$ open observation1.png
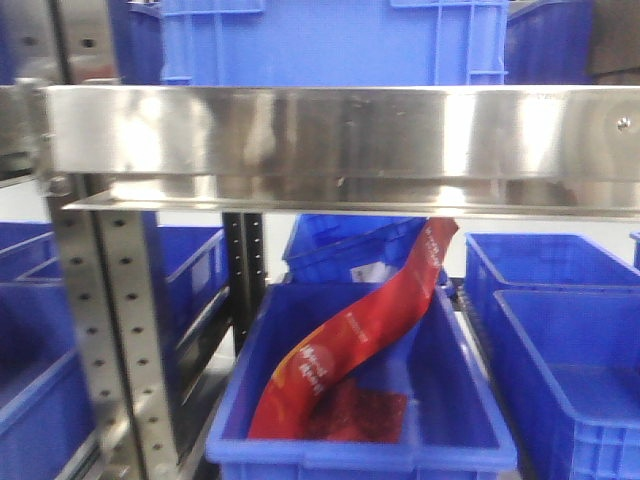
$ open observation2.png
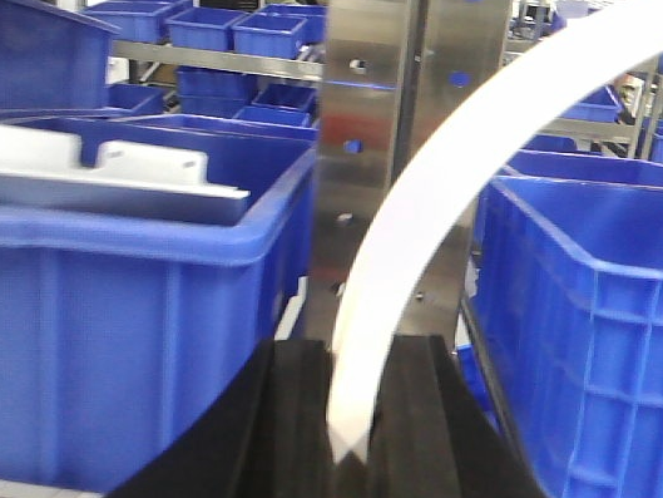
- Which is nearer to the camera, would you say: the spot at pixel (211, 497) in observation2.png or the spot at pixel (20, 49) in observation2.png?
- the spot at pixel (211, 497) in observation2.png
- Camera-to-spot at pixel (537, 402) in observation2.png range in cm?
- about 44.1 cm
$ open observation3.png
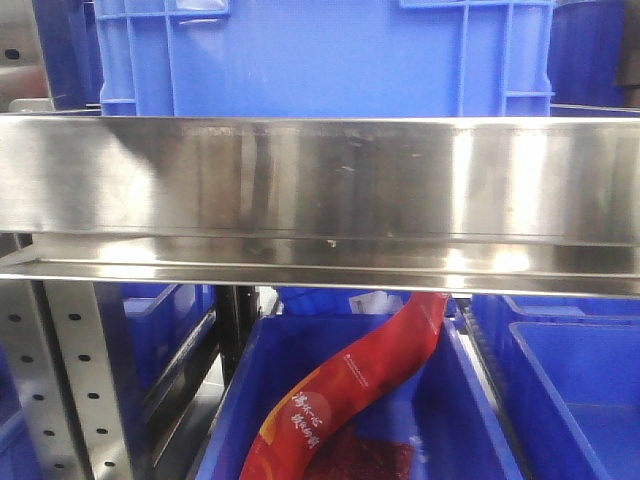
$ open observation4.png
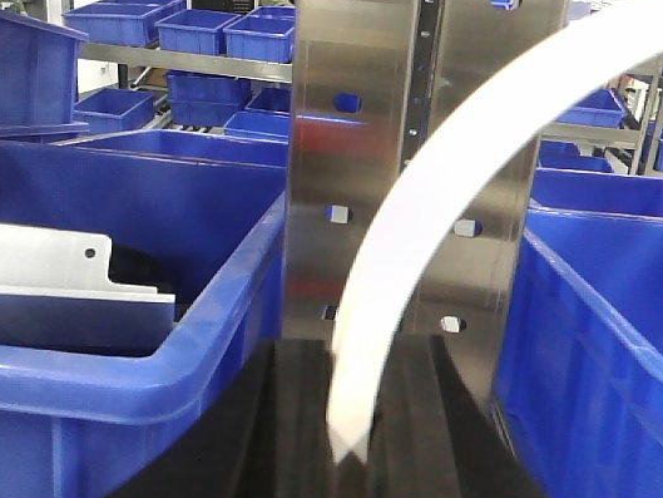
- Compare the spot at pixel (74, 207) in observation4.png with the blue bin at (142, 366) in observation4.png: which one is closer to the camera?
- the blue bin at (142, 366) in observation4.png
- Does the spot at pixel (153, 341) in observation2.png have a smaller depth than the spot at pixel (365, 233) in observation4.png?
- no
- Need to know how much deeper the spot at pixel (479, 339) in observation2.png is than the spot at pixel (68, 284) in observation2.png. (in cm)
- about 34.2 cm
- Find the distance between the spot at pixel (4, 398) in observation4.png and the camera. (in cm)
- about 21.8 cm
